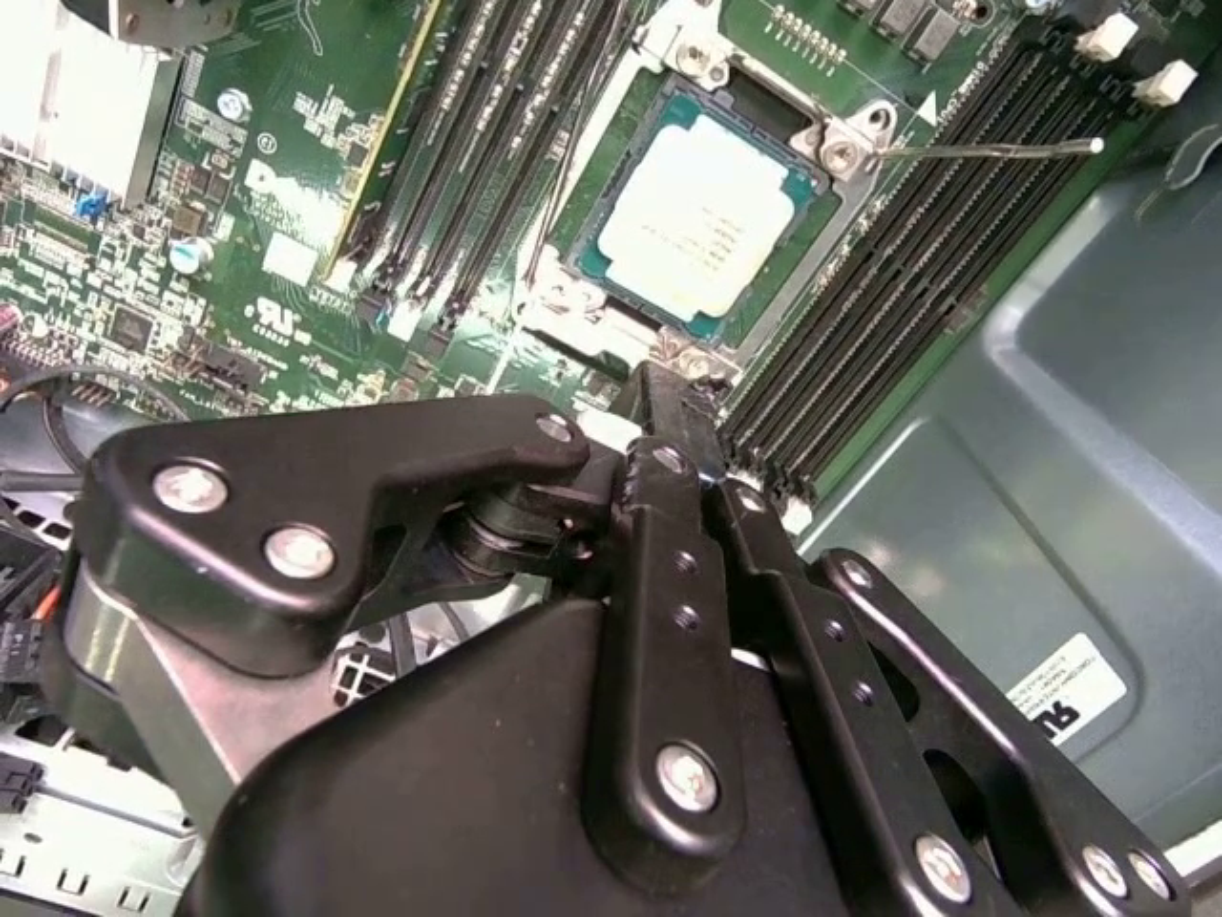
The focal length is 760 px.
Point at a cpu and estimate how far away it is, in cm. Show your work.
Pixel: (699, 201)
Endpoints: (643, 298), (747, 142)
Span in pixels = sqrt((747 - 643)^2 + (298 - 142)^2) = 187 px
Actual span ≈ 4.9 cm
Depth = focal length * actual span / span in pixels = 760 * 4.9 / 187 = 19.9 cm
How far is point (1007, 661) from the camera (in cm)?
16.6
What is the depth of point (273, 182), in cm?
20.8
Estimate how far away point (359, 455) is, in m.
0.084
